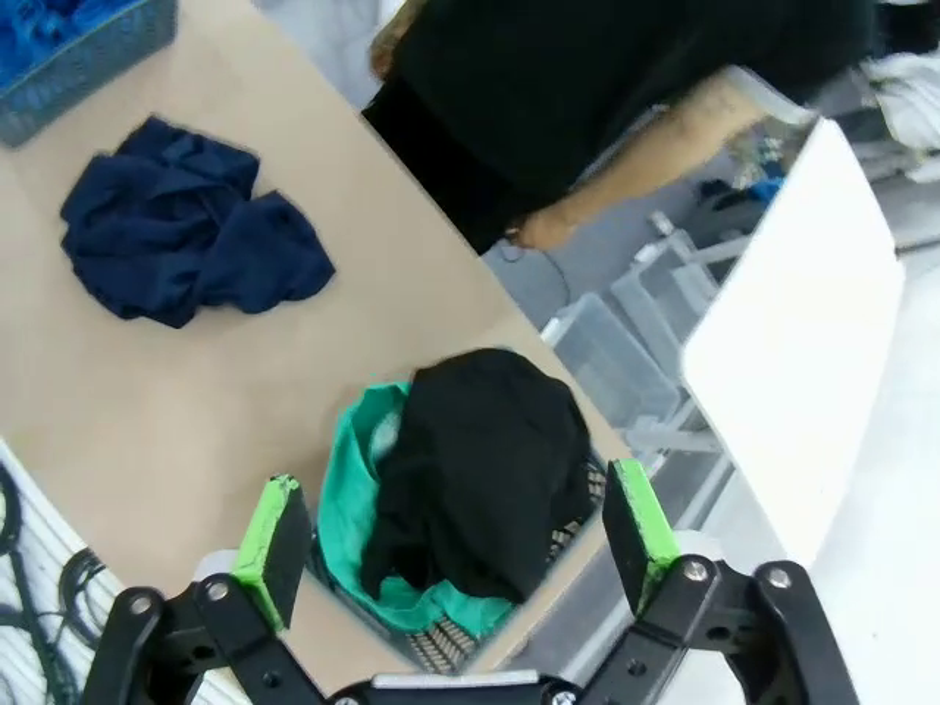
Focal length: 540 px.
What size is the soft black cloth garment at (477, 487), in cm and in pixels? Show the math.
Physical span ≈ 22.5 cm
Edge pixels: (473, 595), (483, 350)
Span in the image = √((483 − 473)² + (595 − 350)²) = 245 px
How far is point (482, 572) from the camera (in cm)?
44.0
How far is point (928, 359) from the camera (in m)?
1.562
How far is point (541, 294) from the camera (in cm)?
178.8
